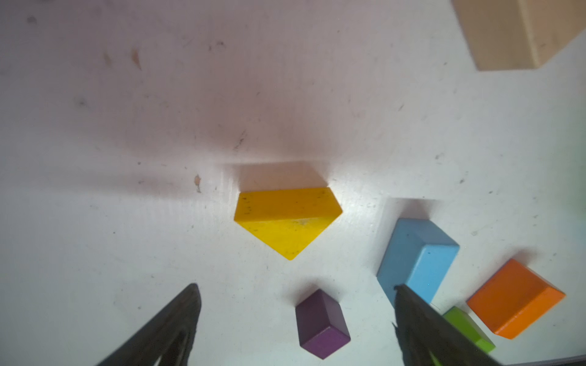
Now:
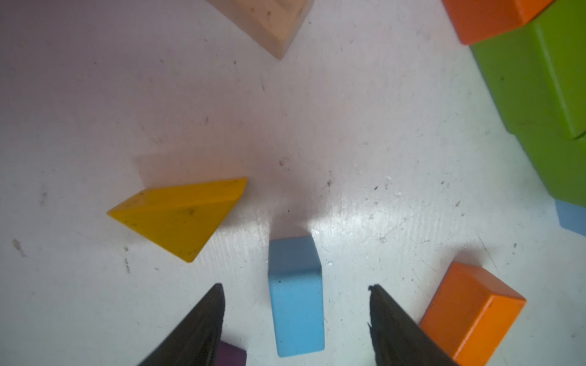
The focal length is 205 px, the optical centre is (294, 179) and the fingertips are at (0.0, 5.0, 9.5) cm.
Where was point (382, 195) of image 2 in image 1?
[491, 199]
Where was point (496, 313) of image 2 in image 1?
[545, 300]
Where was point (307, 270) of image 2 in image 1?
[447, 243]
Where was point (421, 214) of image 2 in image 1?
[509, 219]
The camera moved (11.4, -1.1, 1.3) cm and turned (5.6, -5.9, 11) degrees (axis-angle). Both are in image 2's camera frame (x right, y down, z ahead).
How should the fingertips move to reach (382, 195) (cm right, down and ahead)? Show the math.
In image 1: (491, 199)
Lens distortion: small
Without the rotation = (491, 199) rotated by (-5.6, 5.9, -11) degrees = (540, 178)
Shift in x = 540 − 382 = 158 px
Pixels from centre = 540 − 294 = 246 px
Depth = (focal length × move right − pixels from centre × move ahead) ÷ shift = (205 × 11.4 − 246 × 1.3) ÷ 158 = (2337 − 319.8) ÷ 158 = 2017.2 ÷ 158 = 12.8 cm
Right of the camera = (x − centre x) × depth ÷ focal length = (382 − 294) × 12.8 ÷ 205 = 5.5 cm
Down from the camera = (y − centre y) × depth ÷ focal length = (195 − 179) × 12.8 ÷ 205 = 1.0 cm
From the fingertips = (right, down, depth) − fingertips = (5.5, 1.0, 12.8) − (0.0, 5.0, 9.5) = (5.5, -4.0, 3.3) cm
Would the fingertips close on that exact spot? no
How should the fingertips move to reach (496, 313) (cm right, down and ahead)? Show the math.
In image 1: (545, 300)
Lens distortion: small
Without the rotation = (545, 300) rotated by (-5.6, 5.9, -11) degrees = (651, 286)
Shift in x = 651 − 496 = 155 px
Pixels from centre = 651 − 294 = 357 px
Depth = (focal length × move right − pixels from centre × move ahead) ÷ shift = (205 × 11.4 − 357 × 1.3) ÷ 155 = (2337 − 464.1) ÷ 155 = 1872.9 ÷ 155 = 12.1 cm
Right of the camera ≈ 12.0 cm
Down from the camera ≈ 7.5 cm
From the fingertips = (right, down, depth) − fingertips = (12.0, 7.5, 12.1) − (0.0, 5.0, 9.5) = (12.0, 2.5, 2.6) cm
Would the fingertips close on that exact spot? no
